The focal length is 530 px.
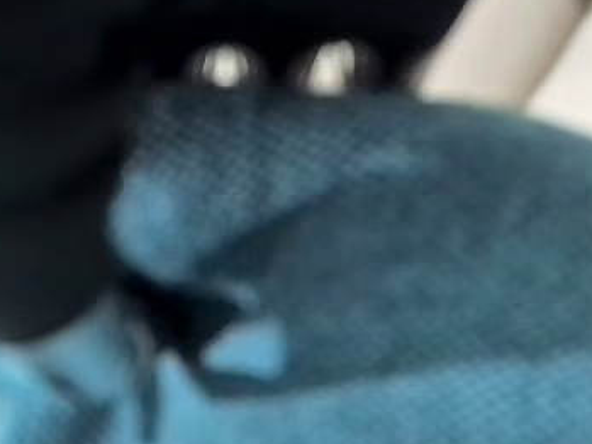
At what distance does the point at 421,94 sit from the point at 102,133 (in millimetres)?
48

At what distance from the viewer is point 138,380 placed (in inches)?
3.39

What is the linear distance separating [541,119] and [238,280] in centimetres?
5.0

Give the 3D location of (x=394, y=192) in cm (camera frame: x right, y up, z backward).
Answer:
(1.4, 0.4, -8.3)

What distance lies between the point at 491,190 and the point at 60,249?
60 mm

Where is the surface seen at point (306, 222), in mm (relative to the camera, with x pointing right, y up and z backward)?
(1, 0, -84)

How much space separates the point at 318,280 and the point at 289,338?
1.1 centimetres

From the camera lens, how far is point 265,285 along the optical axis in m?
0.085

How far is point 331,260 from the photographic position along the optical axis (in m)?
0.084

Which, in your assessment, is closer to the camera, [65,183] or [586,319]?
[65,183]

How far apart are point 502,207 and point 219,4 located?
48mm

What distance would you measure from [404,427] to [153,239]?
50 millimetres

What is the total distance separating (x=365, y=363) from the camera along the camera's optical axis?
8.6 cm

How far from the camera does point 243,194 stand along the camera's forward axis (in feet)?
0.270

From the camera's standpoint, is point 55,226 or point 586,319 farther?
point 586,319

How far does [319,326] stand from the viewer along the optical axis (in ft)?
0.280

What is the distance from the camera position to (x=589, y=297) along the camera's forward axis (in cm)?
8.3

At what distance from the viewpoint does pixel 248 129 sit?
8.1 cm

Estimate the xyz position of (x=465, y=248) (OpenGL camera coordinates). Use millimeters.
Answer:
(25, -4, -83)

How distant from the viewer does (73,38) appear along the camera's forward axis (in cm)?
4.8

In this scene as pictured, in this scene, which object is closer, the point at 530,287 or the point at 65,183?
the point at 65,183
